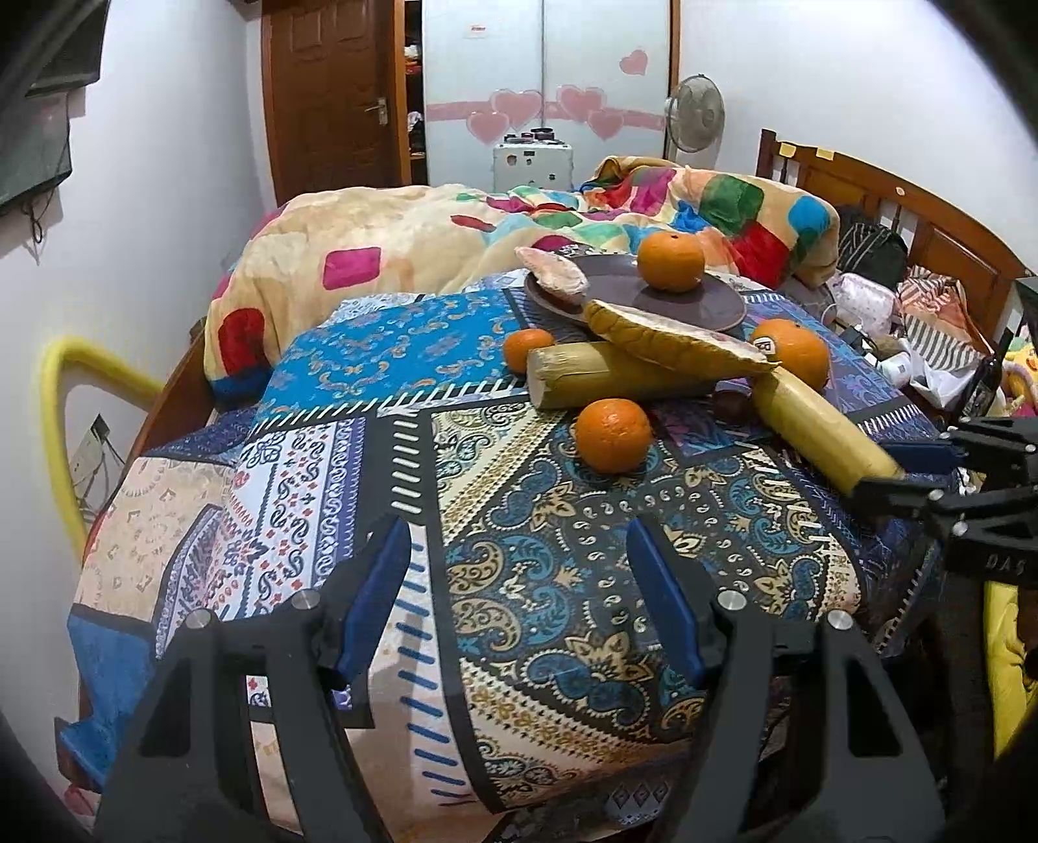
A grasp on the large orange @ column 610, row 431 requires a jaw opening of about 3.6 centimetres.
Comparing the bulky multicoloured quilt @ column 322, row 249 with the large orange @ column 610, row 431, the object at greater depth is the bulky multicoloured quilt.
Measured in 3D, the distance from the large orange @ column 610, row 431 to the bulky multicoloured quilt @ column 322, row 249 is 59.1 centimetres.
